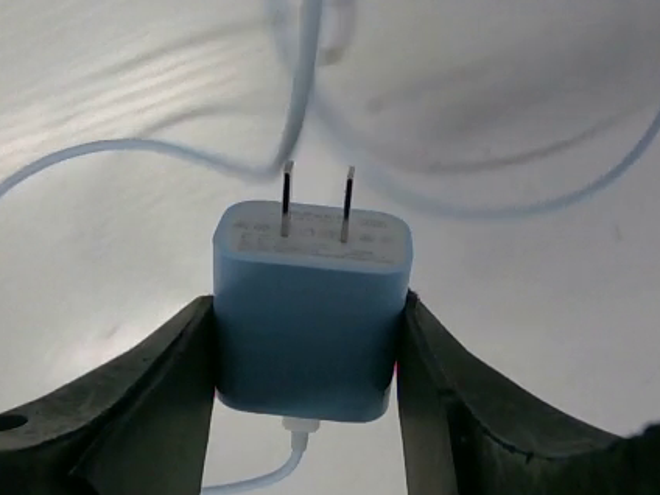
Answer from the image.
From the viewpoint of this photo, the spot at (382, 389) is 13.7 centimetres away.
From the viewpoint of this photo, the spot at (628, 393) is 26.0 centimetres away.
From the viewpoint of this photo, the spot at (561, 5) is 21.7 centimetres away.
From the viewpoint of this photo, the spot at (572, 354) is 25.6 centimetres away.
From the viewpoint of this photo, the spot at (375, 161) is 23.7 centimetres away.
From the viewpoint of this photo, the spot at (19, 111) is 23.8 centimetres away.
